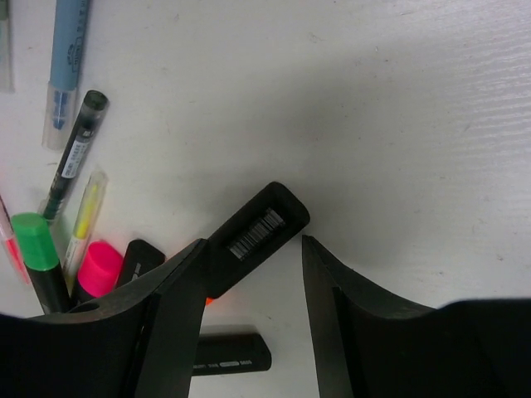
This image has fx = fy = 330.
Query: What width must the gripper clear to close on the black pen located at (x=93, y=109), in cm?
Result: 1.1 centimetres.
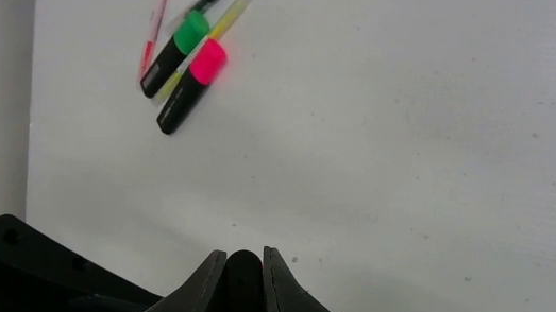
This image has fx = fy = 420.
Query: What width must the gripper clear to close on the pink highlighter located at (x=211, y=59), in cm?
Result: 2.5 centimetres.
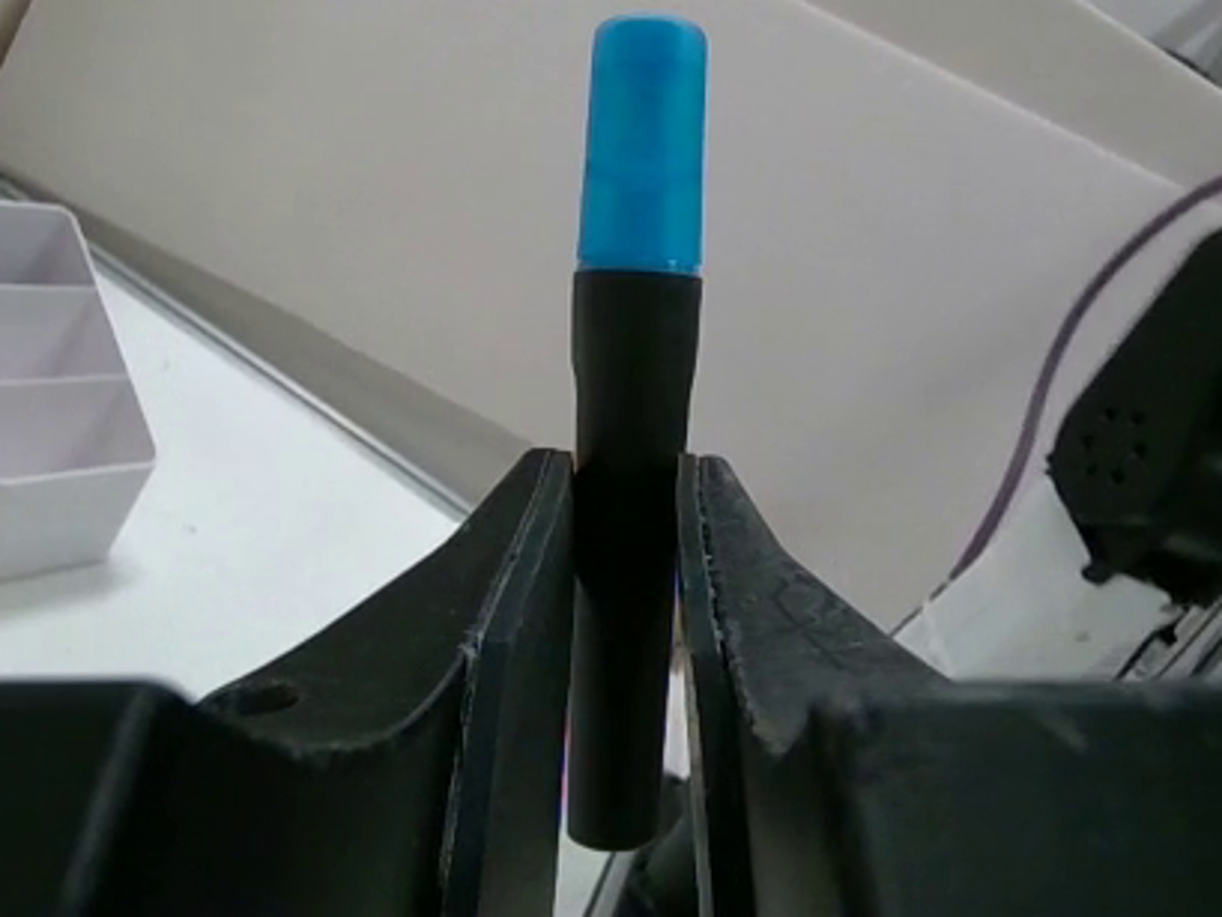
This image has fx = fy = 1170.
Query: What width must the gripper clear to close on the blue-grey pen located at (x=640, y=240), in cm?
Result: 1.3 centimetres.
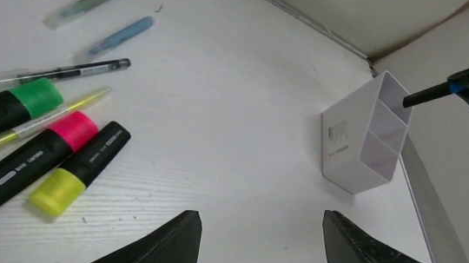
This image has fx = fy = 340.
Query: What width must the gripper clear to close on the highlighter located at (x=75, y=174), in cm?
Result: 2.7 centimetres.
